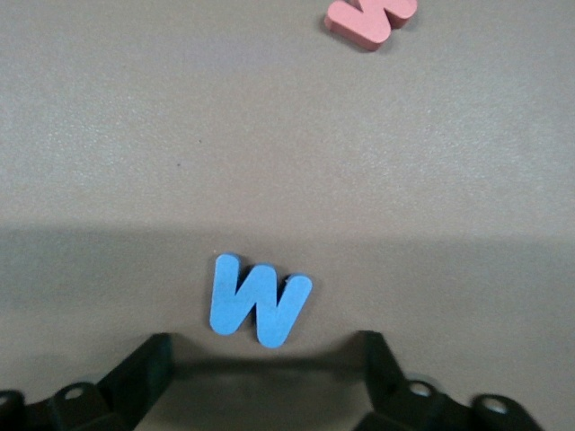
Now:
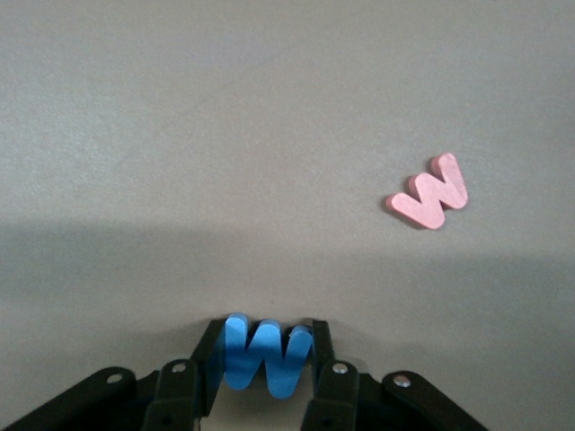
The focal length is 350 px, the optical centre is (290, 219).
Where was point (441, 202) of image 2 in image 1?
[386, 11]
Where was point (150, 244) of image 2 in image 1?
[55, 79]
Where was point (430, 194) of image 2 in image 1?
[372, 1]
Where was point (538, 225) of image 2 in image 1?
[502, 44]
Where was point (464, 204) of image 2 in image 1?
[412, 12]
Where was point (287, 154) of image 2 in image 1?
out of view
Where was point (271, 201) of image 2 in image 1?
[192, 24]
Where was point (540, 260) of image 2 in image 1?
[505, 84]
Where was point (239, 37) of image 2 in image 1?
out of view
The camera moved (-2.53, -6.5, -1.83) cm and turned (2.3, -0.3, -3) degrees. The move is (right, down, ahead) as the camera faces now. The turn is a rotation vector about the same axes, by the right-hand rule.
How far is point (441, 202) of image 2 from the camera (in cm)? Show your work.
Match in image 1: (386, 11)
Lens distortion: small
Without the rotation = (386, 11) rotated by (-2.3, 0.3, 3) degrees = (396, 34)
Disparity in y = 34 − 202 = -168 px
Pixels from centre = 34 − 219 = -185 px
Depth = (focal length × move down − pixels from centre × move ahead) ÷ disparity = (350 × (-6.5) − (-185) × (-1.83)) ÷ (-168) = (-2275 − 338.55) ÷ (-168) = -2613.55 ÷ (-168) = 15.6 cm
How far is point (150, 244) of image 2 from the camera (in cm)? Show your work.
Match in image 1: (55, 79)
Lens distortion: small
Without the rotation = (55, 79) rotated by (-2.3, 0.3, 3) degrees = (68, 84)
Disparity in y = 84 − 244 = -160 px
Pixels from centre = 84 − 219 = -135 px
Depth = (focal length × move down − pixels from centre × move ahead) ÷ disparity = (350 × (-6.5) − (-135) × (-1.83)) ÷ (-160) = (-2275 − 247.05) ÷ (-160) = -2522.05 ÷ (-160) = 15.8 cm
